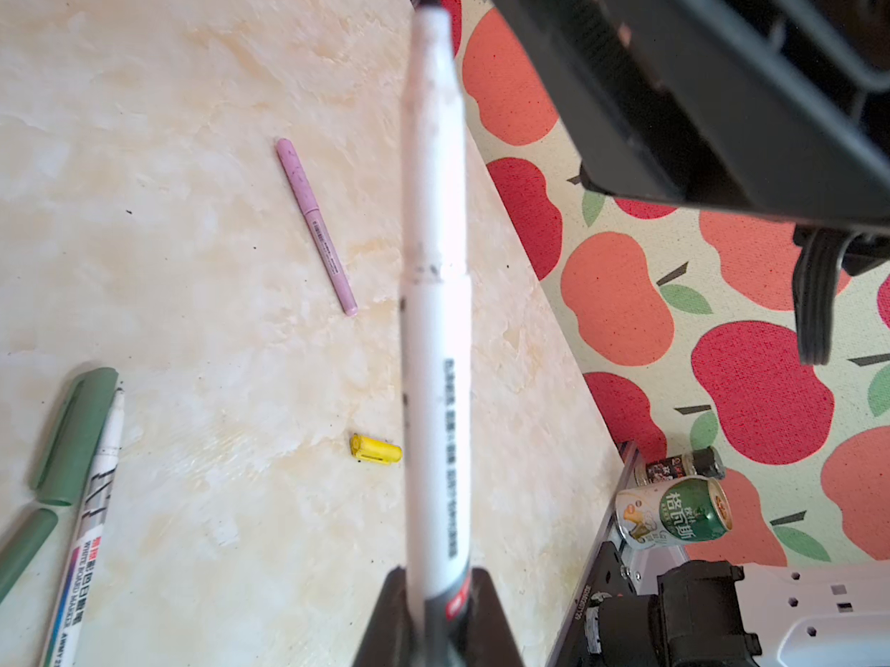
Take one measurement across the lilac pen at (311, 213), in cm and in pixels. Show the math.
True size ≈ 14.1 cm
Opposite edges: (280, 138), (353, 315)
Size in the image = sqrt((353 - 280)^2 + (315 - 138)^2) = 191 px
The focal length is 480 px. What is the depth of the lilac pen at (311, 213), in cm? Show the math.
Depth = focal length * true size / size in the image = 480 * 14.1 / 191 = 35.4 cm
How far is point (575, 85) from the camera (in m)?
0.076
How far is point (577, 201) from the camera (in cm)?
68.8
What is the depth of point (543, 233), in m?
0.724
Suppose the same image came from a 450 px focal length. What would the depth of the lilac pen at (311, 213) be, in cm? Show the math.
Depth = focal length * true size / size in the image = 450 * 14.1 / 191 = 33.2 cm
